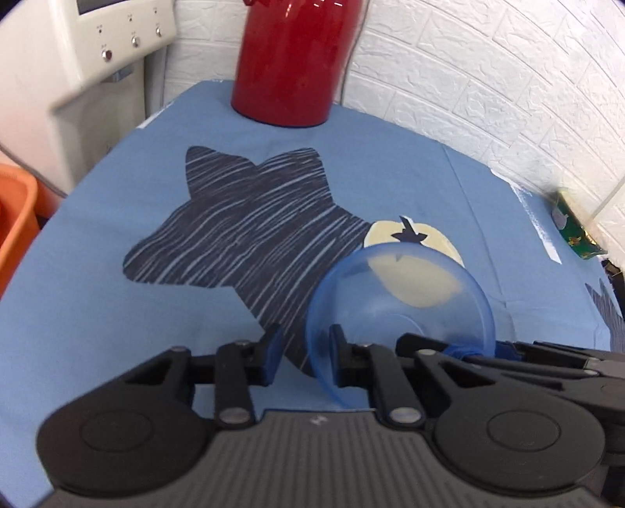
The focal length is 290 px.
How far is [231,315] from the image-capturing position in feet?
0.550

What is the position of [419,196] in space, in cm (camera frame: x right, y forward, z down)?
(10.7, 30.6, -7.0)

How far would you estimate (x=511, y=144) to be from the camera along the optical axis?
41.2 centimetres

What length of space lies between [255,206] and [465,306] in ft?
0.565

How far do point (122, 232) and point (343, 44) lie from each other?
30.5cm

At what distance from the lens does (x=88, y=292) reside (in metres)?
0.142

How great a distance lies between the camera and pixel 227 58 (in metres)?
0.349

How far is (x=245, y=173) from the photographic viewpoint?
24.7 centimetres

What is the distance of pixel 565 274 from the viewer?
0.328 metres

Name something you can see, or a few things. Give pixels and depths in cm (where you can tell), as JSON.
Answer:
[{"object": "clear blue plastic bowl", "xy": [402, 309]}, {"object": "red thermos jug", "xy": [291, 59], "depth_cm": 26.4}, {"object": "green tin", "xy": [574, 231]}, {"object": "blue tablecloth", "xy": [98, 274], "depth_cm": 15.2}]

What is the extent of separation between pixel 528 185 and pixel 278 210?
1.709ft

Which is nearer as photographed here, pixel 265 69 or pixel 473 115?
pixel 265 69

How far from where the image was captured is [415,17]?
0.936 ft

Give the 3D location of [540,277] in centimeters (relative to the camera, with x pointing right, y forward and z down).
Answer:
(27.6, 29.5, 2.2)

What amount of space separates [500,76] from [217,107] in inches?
16.56

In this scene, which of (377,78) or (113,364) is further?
(377,78)

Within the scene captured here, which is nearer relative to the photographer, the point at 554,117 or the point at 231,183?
the point at 231,183

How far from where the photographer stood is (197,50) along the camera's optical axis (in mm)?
337
